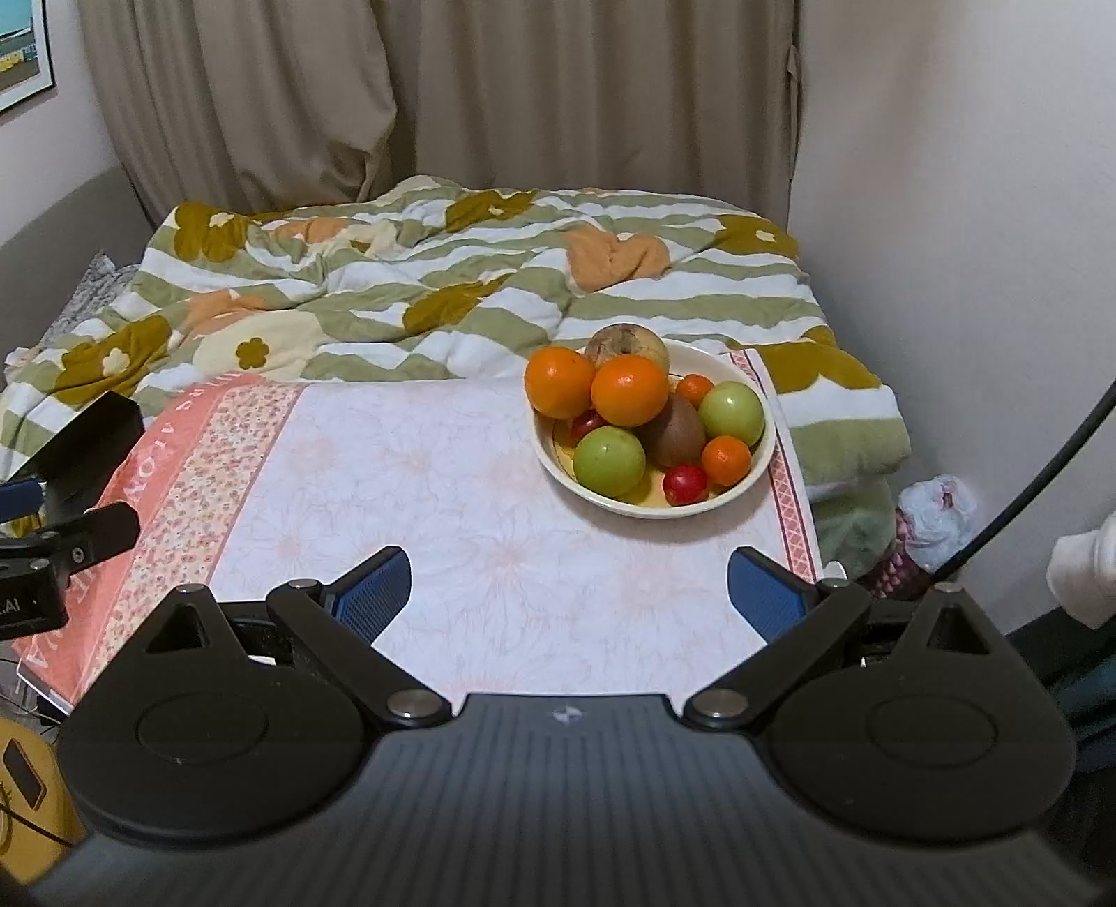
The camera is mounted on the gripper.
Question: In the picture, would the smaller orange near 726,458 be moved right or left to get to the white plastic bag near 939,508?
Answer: right

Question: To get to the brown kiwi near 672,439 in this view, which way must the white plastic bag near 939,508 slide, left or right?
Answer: left

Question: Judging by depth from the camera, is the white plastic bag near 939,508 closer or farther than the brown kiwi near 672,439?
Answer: farther

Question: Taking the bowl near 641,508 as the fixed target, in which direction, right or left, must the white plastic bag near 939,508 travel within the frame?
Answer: left

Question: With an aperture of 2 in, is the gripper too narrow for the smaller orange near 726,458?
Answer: No.

